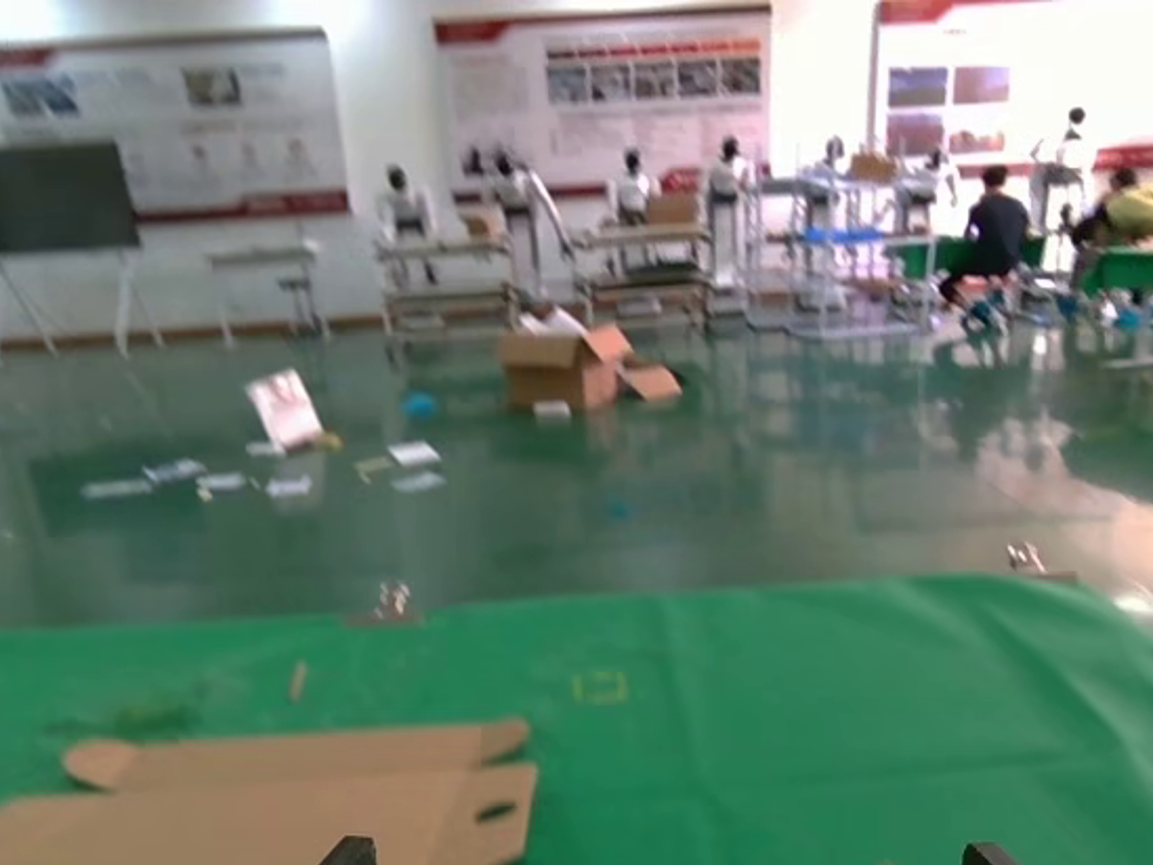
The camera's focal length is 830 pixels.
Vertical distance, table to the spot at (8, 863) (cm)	2.5
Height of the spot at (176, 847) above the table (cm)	1.9
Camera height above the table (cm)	32.6
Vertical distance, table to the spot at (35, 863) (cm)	2.4
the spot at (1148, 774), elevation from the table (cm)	0.0
